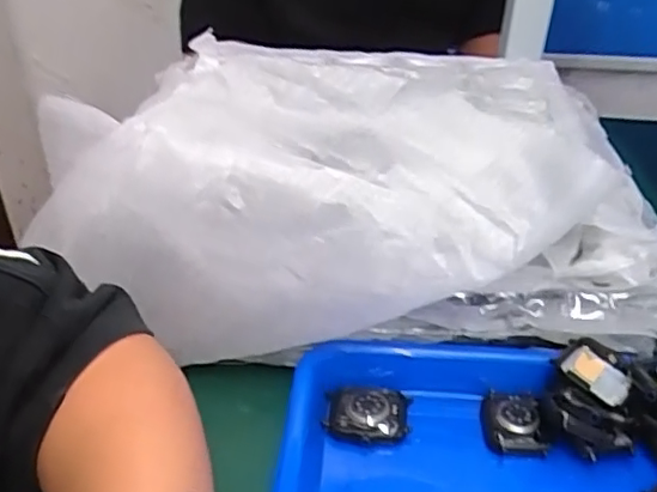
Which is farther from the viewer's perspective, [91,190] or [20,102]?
[20,102]

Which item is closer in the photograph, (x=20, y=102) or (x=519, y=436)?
(x=519, y=436)

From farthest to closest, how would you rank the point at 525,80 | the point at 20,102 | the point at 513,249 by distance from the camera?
the point at 20,102 > the point at 525,80 > the point at 513,249

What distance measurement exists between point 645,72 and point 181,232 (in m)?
1.174

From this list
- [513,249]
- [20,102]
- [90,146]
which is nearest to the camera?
[513,249]

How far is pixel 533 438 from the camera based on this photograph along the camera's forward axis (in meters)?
0.350

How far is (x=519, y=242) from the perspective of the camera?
0.335 metres

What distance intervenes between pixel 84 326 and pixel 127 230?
0.078m

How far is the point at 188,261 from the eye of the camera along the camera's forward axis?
370 mm

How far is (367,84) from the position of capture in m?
0.392

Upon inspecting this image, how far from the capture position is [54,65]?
1.494 meters

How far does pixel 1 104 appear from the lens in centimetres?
154.4

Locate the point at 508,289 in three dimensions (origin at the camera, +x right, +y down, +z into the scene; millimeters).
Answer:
(103, 25, 379)

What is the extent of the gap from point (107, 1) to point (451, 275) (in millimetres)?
1303

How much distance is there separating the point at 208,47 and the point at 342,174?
0.273 meters

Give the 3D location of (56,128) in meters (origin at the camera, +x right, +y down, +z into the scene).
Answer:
(-0.146, -0.062, 0.371)

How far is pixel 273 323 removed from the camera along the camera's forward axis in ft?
1.234

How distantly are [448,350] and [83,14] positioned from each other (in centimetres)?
133.1

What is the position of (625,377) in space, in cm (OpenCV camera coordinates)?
(16.9, 7.5, 37.0)

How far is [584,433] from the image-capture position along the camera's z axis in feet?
1.099

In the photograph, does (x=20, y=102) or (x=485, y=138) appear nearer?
(x=485, y=138)

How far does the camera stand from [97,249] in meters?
0.372

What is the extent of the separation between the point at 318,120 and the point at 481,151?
0.305 feet
